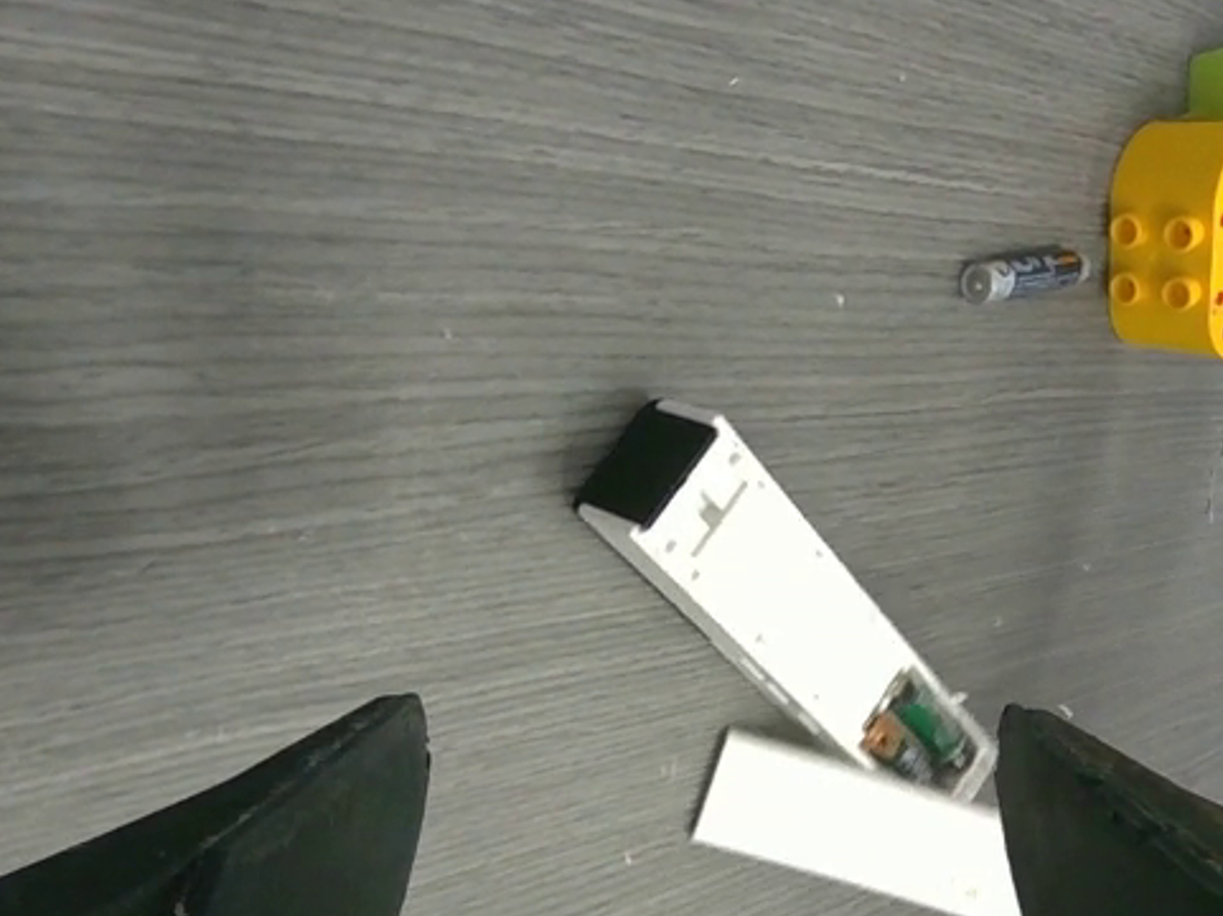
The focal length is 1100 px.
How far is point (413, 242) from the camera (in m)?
0.183
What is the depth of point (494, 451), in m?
0.204
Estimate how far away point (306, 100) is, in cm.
16.6
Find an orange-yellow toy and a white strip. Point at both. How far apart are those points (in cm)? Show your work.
Orange-yellow toy: pixel (1201, 169), depth ≈ 28.5 cm
White strip: pixel (819, 818), depth ≈ 27.1 cm
Difference in the image plane ≈ 19.4 cm
Depth difference = 28.5 - 27.1 = 1.4 cm
Straight-line distance = √(difference in the image plane² + depth difference²) = √(19.4² + 1.4²) = 19.5 cm
